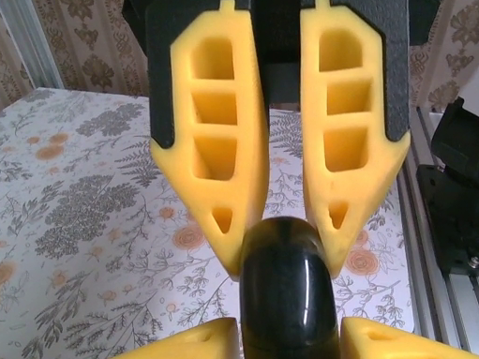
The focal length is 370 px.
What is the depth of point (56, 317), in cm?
35.1
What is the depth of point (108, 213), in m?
0.465
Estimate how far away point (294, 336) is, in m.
0.067
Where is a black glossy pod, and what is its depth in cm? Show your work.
Pixel: (290, 330)
Edges: (241, 326), (335, 315)
Size in the image = √((335 - 241)² + (326 - 315)²) = 95 px
Real size ≈ 1.9 cm
Depth = focal length × real size / size in the image = 370 × 1.9 / 95 = 7.4 cm
